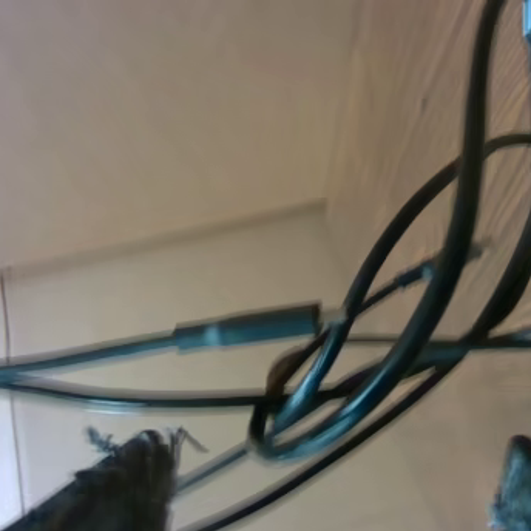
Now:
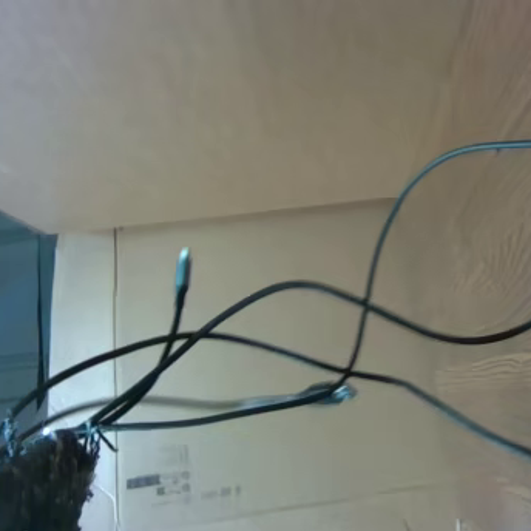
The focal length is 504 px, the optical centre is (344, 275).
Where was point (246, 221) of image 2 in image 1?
[156, 249]
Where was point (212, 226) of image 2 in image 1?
[117, 260]
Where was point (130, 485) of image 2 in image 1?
out of view
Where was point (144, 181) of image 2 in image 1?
[19, 210]
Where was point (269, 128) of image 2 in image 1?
[160, 127]
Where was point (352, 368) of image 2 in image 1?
hidden
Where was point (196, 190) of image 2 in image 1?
[88, 216]
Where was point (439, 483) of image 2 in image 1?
[412, 504]
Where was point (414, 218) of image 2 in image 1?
[341, 218]
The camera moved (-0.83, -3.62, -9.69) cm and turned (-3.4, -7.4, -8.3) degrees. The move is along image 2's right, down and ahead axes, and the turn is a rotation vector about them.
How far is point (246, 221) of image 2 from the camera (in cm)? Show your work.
In image 1: (156, 249)
Lens distortion: small
Without the rotation = (156, 249) rotated by (3.4, 7.4, 8.3) degrees = (234, 199)
Shift in y = 199 - 221 = -22 px
Pixels from centre = 199 - 275 = -76 px
Depth = (focal length * move down - pixels from centre * move ahead) / shift = (504 * (-3.62) - (-76) * (-9.69)) / (-22) = (-1824.48 - 736.44) / (-22) = -2560.92 / (-22) = 116.4 cm
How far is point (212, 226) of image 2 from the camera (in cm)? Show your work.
In image 1: (117, 260)
Lens distortion: small
Without the rotation = (117, 260) rotated by (3.4, 7.4, 8.3) degrees = (197, 205)
Shift in y = 205 - 226 = -21 px
Pixels from centre = 205 - 275 = -70 px
Depth = (focal length * move down - pixels from centre * move ahead) / shift = (504 * (-3.62) - (-70) * (-9.69)) / (-21) = (-1824.48 - 678.3) / (-21) = -2502.78 / (-21) = 119.2 cm
